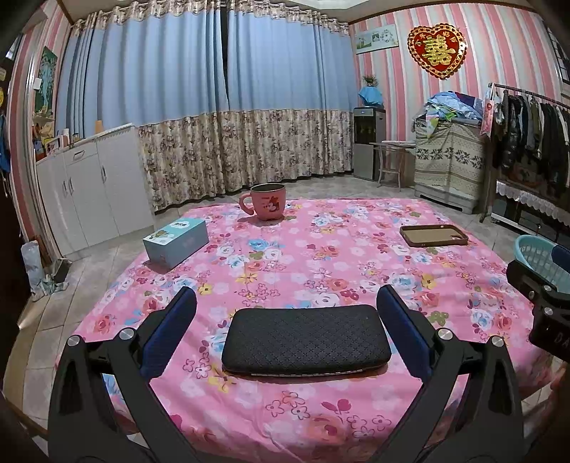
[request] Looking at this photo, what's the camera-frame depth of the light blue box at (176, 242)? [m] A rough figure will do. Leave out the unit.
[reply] 0.33
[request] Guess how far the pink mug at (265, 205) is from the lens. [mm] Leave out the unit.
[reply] 469
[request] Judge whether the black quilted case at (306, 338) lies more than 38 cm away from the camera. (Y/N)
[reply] N
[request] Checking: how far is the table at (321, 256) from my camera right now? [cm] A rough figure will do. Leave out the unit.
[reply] 34
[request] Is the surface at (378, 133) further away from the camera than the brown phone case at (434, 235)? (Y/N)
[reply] Y
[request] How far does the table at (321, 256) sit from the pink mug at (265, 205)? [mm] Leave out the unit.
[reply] 184
